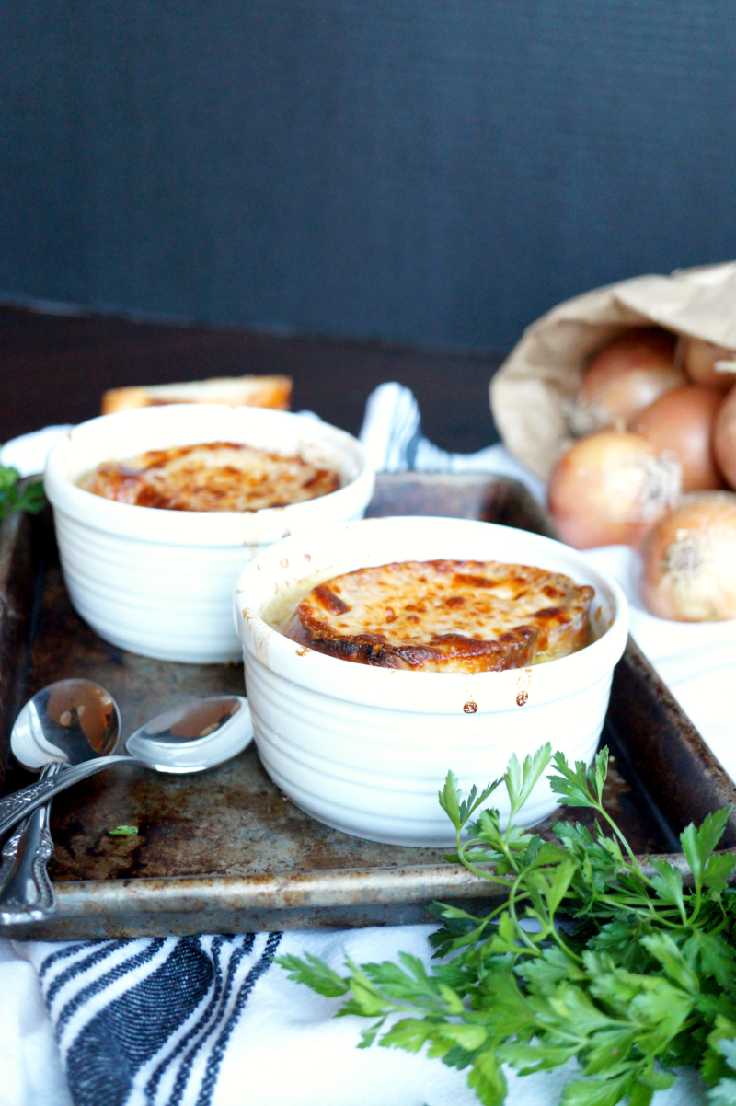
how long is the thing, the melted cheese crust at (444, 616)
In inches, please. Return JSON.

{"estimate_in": 4.0}

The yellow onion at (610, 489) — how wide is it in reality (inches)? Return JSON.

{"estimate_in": 2.5}

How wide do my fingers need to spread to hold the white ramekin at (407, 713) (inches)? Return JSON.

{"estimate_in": 4.4}

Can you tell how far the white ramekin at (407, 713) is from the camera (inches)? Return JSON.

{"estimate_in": 17.5}

